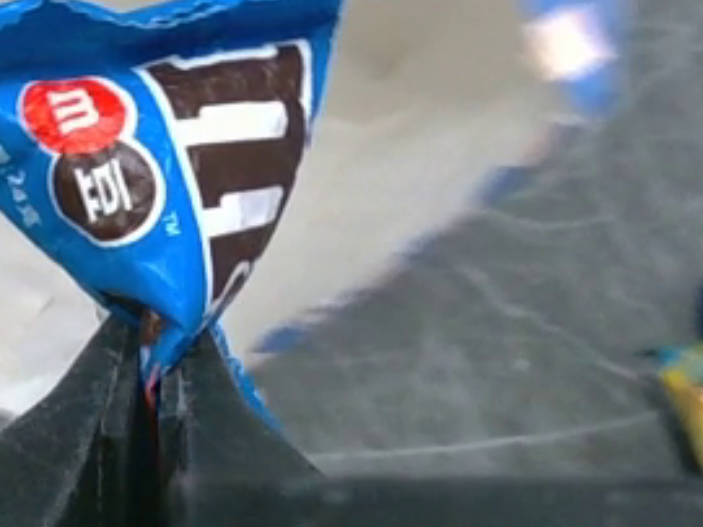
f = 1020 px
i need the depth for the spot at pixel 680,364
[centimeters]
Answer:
Estimated at 44.1 centimeters.
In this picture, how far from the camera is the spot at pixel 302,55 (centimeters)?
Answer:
13.4 centimeters.
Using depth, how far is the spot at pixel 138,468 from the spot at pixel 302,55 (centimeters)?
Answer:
Somewhere around 6.6 centimeters.
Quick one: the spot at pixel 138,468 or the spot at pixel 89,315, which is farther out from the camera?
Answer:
The farther one is the spot at pixel 89,315.
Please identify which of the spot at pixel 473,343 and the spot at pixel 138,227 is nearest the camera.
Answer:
Should be the spot at pixel 138,227.
